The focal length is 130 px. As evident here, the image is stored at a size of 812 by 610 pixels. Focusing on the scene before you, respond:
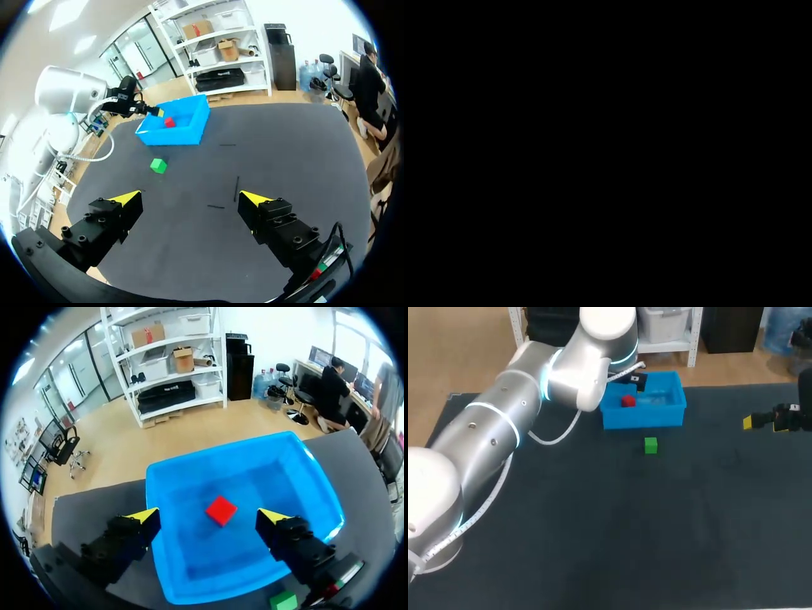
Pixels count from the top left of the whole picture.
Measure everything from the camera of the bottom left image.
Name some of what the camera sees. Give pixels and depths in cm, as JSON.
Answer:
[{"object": "red cube", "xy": [220, 510], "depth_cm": 15.5}, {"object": "box", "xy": [190, 472], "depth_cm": 17.9}]

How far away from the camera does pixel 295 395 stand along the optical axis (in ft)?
3.924

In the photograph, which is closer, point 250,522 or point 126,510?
point 250,522

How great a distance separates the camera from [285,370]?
4.490 ft

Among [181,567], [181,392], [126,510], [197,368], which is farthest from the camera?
[181,392]

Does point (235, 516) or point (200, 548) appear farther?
point (235, 516)

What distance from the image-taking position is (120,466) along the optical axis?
120.2 centimetres

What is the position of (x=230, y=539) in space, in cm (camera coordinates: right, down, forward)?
(3.8, 11.1, 15.6)

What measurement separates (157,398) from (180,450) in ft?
2.281

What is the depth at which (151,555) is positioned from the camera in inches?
5.99

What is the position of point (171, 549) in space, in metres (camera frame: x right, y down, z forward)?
(-0.037, 0.106, 0.129)

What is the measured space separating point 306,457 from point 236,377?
1631mm

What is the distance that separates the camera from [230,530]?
16.3cm

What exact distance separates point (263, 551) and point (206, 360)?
1.532 metres

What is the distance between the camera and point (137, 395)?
4.594ft

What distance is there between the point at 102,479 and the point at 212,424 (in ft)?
4.387

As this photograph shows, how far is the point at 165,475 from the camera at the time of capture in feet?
0.559

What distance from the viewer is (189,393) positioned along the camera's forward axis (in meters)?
1.407
